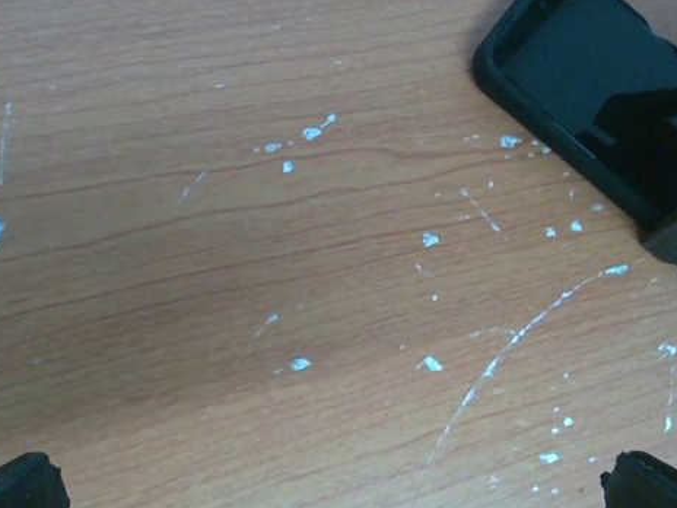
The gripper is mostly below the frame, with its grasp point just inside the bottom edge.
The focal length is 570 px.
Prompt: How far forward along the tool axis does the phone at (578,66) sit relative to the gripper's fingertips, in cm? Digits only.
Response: 18.0

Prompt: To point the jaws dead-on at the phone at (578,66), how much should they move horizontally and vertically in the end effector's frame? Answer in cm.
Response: right by 10.2, then up by 5.3

